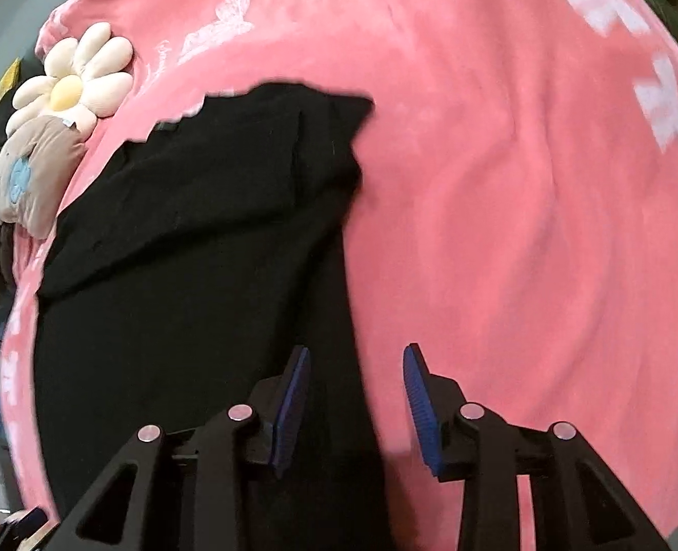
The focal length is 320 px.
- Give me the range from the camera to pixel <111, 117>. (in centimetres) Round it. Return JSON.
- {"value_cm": 63}
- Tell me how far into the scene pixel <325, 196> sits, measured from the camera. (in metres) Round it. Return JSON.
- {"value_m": 0.18}
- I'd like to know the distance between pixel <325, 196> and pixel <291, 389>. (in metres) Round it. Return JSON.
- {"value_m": 0.12}
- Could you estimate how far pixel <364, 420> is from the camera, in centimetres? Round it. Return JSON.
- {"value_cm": 13}
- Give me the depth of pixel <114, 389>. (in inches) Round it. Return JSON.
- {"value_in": 7}
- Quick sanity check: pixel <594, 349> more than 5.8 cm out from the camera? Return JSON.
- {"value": true}
